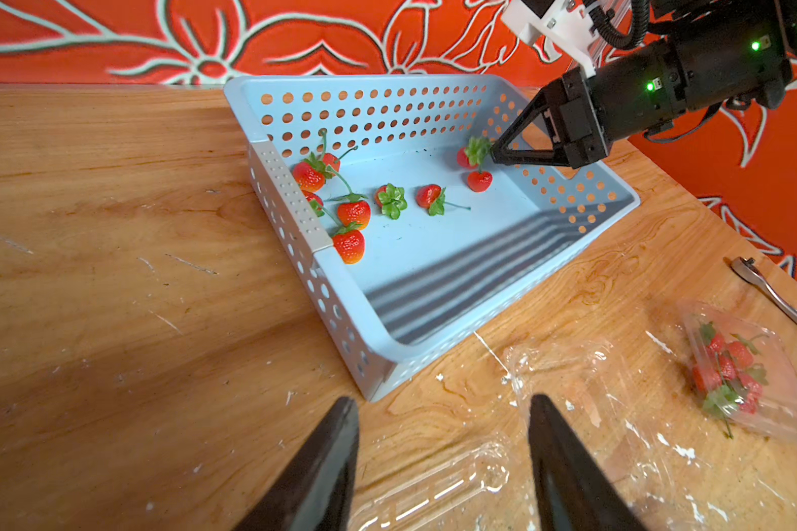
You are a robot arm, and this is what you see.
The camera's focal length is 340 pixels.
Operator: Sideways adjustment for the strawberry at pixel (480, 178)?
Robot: Right 1.7 inches.
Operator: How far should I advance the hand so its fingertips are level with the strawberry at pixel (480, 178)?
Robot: Around 11.4 inches.
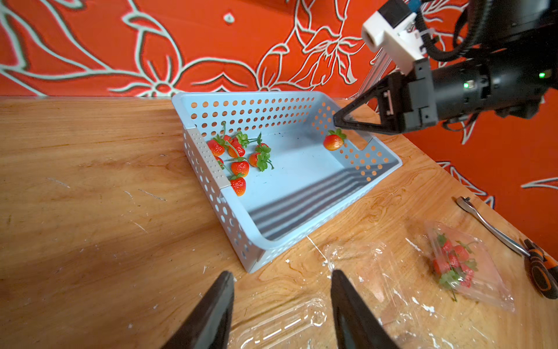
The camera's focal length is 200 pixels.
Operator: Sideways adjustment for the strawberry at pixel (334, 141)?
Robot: Right 3.8 inches.
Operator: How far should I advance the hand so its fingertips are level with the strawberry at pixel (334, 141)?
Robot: Around 10.8 inches.
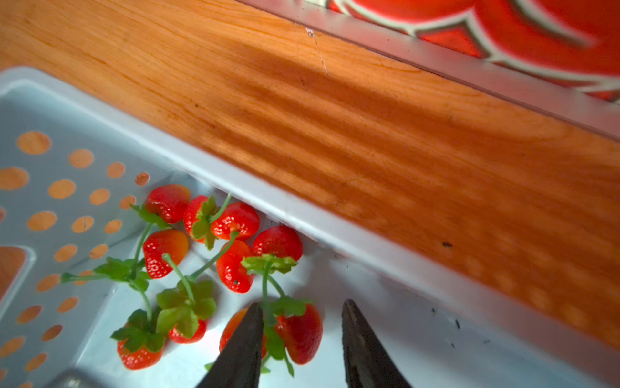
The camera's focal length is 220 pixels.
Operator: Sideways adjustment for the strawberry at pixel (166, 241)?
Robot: Left 3.1 inches.
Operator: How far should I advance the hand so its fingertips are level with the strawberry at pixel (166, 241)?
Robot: Around 1.4 inches.
